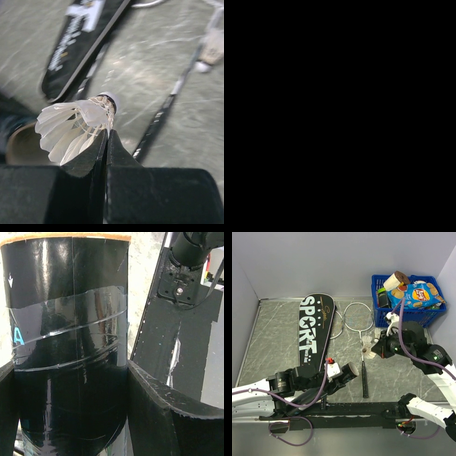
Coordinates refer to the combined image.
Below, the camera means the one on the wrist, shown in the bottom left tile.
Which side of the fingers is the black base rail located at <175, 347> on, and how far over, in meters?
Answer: 0.154 m right.
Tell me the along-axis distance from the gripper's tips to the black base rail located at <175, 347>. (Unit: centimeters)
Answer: 13.7 cm.
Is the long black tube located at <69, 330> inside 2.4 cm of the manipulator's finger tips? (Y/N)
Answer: N.
